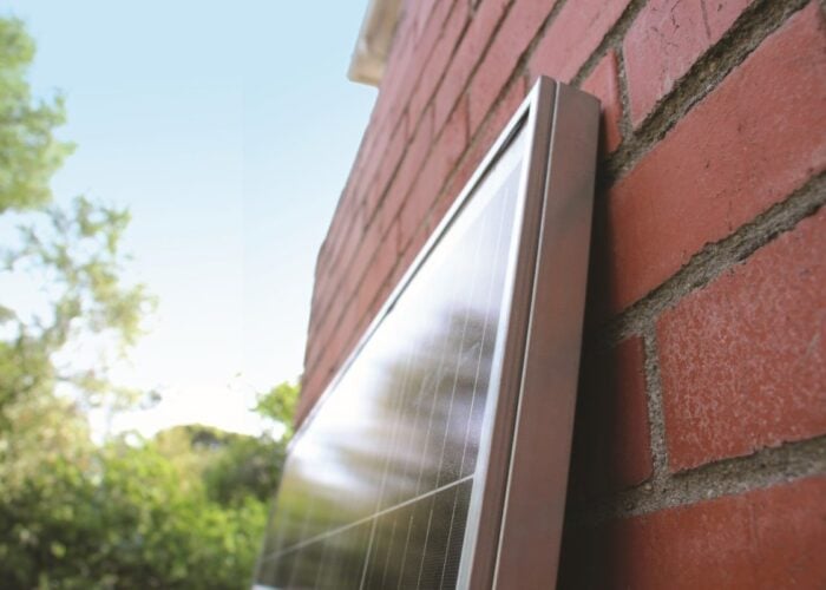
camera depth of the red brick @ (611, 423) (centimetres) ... 37.5
